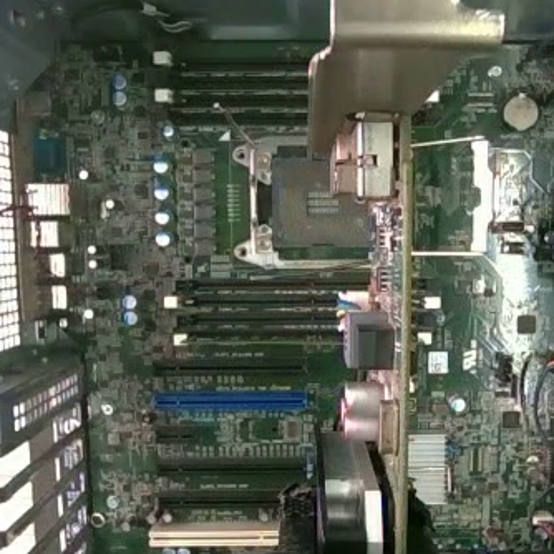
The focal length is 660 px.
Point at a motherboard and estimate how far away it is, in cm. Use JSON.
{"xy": [242, 304], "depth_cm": 38.3}
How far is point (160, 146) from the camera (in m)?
0.37
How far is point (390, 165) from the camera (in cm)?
12.3
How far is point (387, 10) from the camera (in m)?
0.09
